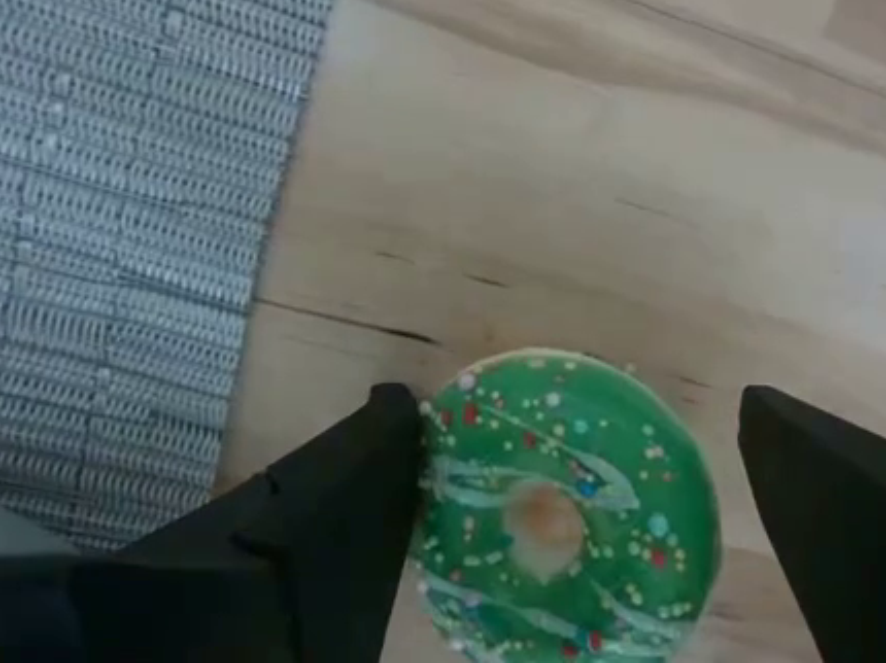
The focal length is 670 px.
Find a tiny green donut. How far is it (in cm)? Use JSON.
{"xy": [567, 532], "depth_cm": 10.1}
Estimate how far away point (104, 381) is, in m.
0.101
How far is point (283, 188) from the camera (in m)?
0.098
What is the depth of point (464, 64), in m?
0.098
